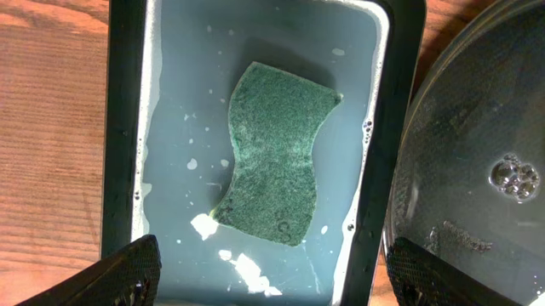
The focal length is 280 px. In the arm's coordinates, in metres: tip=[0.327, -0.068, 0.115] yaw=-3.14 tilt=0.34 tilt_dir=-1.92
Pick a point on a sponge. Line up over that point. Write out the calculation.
Sponge: pixel (277, 153)
Where the gripper would land: (255, 183)
Offset right in the image ≈ 0.015 m
Offset up in the image ≈ 0.021 m
Image right, in the arm's axes = (cos(yaw), sin(yaw)) = (cos(-3.14), sin(-3.14)) = (-1.000, -0.002)
Image up, in the arm's axes = (-sin(yaw), cos(yaw)) = (0.002, -1.000)
Move = offset right · image right + offset up · image up = 0.015 · (-1.000, -0.002) + 0.021 · (0.002, -1.000) = (-0.015, -0.021) m
Target = tip + move = (0.327, -0.068) + (-0.015, -0.021) = (0.312, -0.089) m
Length of the move = √((-0.015)² + (-0.021)²) = 0.026 m
Already lined up (within 0.02 m)? 0.026 ≥ 0.02, so no
